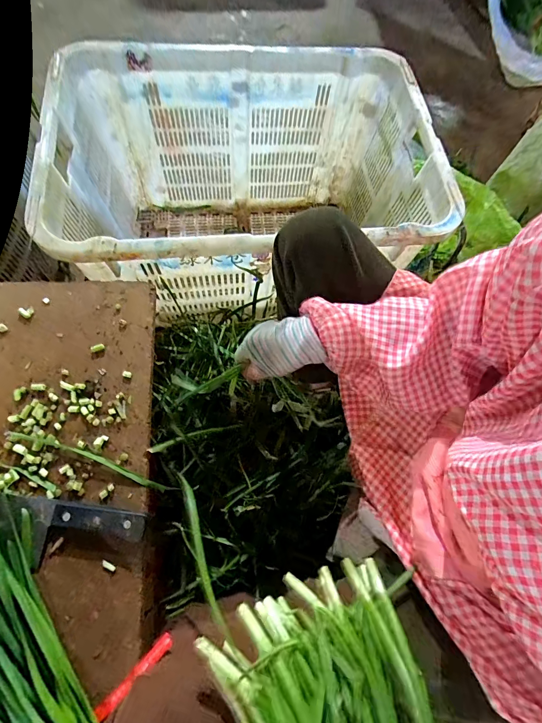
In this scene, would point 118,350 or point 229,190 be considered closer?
point 118,350

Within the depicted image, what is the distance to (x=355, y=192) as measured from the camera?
86.6cm

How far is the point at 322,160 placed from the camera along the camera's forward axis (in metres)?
0.861

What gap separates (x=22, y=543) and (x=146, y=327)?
273mm

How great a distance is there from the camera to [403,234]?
0.522 metres

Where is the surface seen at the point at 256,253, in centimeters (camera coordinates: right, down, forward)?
(-2.2, -16.6, 51.4)

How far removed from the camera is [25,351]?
43.0 cm

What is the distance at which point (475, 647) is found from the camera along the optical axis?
0.294m

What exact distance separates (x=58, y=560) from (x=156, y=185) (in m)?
0.855

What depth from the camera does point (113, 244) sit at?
0.472 m

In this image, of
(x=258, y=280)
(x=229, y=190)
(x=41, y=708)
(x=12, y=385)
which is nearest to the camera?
(x=41, y=708)

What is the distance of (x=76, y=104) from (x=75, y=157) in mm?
116

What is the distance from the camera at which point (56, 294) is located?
463 millimetres

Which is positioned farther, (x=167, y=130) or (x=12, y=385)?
(x=167, y=130)

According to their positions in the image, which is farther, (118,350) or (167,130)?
(167,130)

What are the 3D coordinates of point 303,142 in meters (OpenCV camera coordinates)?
(0.080, -0.543, 0.831)

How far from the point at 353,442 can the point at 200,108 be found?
750 millimetres

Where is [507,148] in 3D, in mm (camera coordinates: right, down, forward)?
(924, -831, 1310)

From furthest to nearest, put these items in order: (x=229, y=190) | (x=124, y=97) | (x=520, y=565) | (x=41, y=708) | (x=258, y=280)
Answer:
(x=229, y=190) > (x=124, y=97) > (x=258, y=280) > (x=41, y=708) > (x=520, y=565)

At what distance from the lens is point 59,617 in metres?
0.334

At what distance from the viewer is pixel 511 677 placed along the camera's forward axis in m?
0.280

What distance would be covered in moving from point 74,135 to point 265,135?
15.90 inches

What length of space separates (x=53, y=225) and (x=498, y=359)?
0.614 metres
